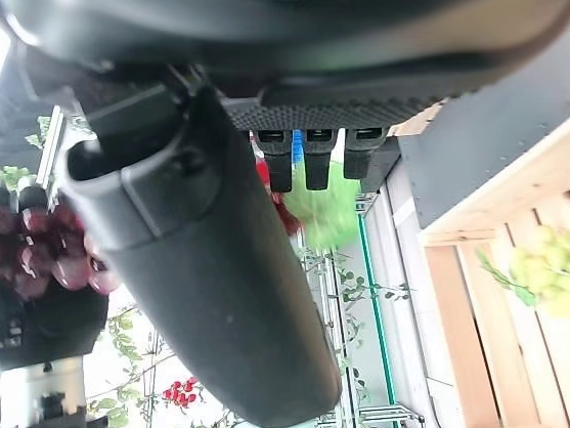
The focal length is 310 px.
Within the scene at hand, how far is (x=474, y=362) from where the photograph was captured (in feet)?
1.65

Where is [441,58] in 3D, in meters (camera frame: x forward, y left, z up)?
(0.051, -0.025, 0.025)

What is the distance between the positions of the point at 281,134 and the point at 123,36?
83 millimetres

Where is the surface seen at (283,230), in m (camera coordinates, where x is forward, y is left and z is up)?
(0.074, 0.000, -0.004)

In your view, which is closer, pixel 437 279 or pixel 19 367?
pixel 19 367

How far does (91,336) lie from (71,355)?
2.1cm

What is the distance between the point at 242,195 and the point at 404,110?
0.04 metres

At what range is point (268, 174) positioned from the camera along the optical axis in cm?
15.9

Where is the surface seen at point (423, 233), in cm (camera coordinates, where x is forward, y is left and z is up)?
(54.3, -24.1, -3.5)

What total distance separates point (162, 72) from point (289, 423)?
0.09 metres

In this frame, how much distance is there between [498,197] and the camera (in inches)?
16.09

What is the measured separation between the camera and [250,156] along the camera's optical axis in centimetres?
6.5

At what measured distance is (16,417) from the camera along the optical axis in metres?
0.24

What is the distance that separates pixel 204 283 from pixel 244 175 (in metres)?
0.02

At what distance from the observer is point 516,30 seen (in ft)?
0.16

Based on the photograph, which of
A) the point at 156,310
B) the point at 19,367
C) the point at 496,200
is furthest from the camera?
the point at 496,200

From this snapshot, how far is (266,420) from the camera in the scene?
0.280 ft

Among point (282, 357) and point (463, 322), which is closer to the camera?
point (282, 357)

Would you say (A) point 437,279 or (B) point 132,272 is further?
(A) point 437,279

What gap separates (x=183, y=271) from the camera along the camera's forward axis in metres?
0.06

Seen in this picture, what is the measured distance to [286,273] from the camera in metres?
0.07

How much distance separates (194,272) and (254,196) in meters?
0.02

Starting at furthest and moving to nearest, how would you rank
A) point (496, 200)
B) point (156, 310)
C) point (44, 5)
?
point (496, 200), point (156, 310), point (44, 5)
